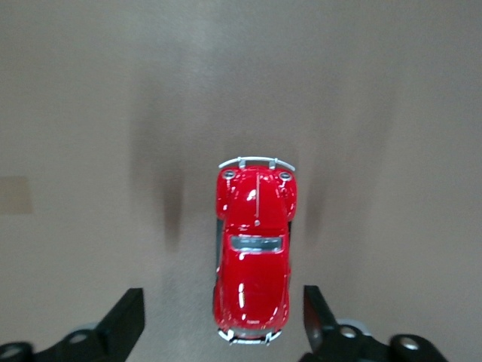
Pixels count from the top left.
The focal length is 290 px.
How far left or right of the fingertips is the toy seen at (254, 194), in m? Best guess: 0.016 meters to the right.
